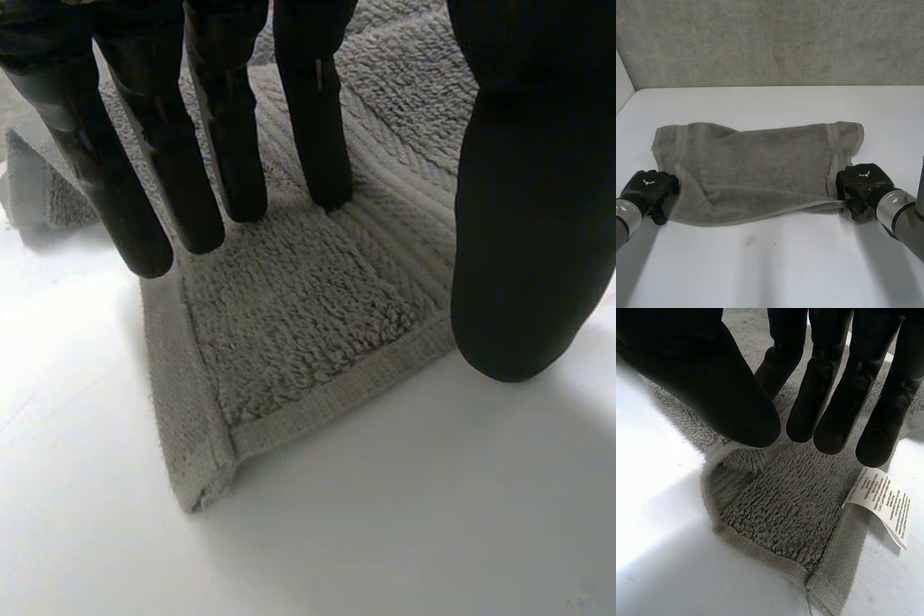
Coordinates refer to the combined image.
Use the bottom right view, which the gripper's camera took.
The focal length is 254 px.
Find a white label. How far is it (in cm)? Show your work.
Location: (882, 503)
Edge pixels: (854, 483), (907, 520)
Size in pixels = sqrt((907 - 854)^2 + (520 - 483)^2) = 65 px
Real size: about 3.8 cm
Distance from the camera = focal length * real size / size in pixels = 254 * 3.8 / 65 = 14.8 cm
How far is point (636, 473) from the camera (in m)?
0.123
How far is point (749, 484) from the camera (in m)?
0.136
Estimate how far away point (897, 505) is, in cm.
15.4
